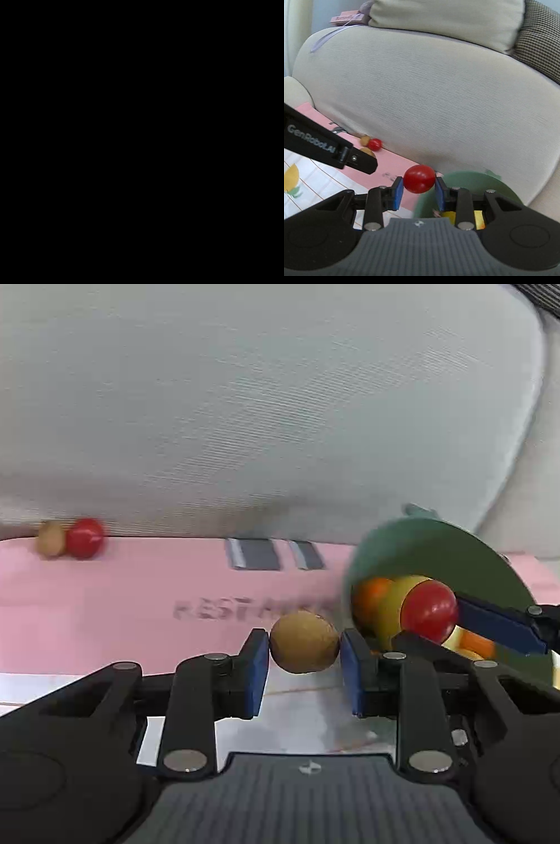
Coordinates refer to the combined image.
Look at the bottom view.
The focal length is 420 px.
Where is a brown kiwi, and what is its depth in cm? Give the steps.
Pixel: (305, 643)
Edges: (305, 610), (305, 673)
Apparent size = 673 - 610 = 63 px
Real size: about 2.1 cm
Distance from the camera = focal length * real size / apparent size = 420 * 2.1 / 63 = 14.0 cm
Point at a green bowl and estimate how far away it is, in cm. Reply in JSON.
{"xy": [485, 558], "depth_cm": 34.9}
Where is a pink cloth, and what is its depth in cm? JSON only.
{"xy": [82, 603], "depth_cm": 25.8}
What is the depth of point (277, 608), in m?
0.32
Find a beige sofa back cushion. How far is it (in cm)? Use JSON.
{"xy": [195, 362], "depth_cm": 25.8}
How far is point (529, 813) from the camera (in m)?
0.04
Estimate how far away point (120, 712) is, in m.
0.07
